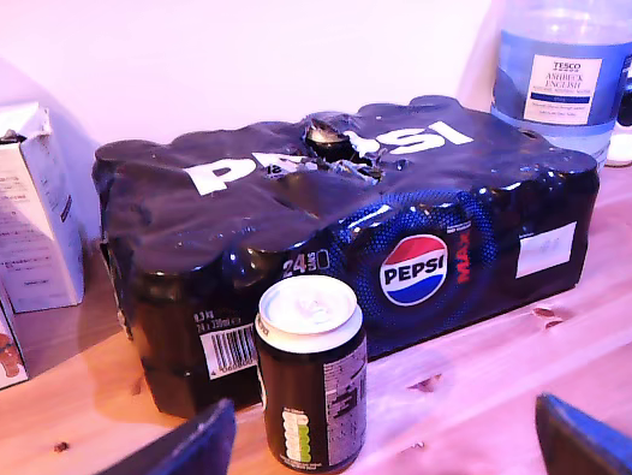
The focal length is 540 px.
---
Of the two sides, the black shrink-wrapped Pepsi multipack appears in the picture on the right.
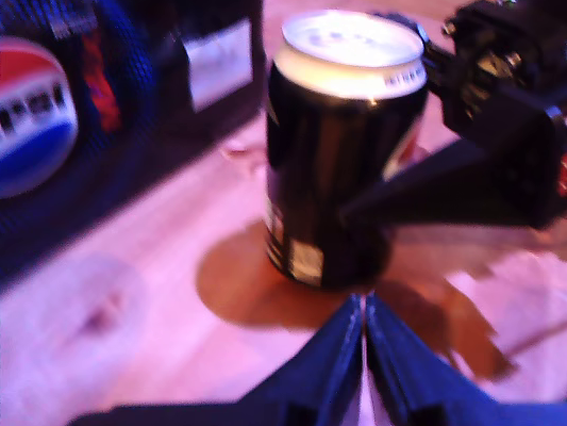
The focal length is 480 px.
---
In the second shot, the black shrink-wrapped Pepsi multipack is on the left.
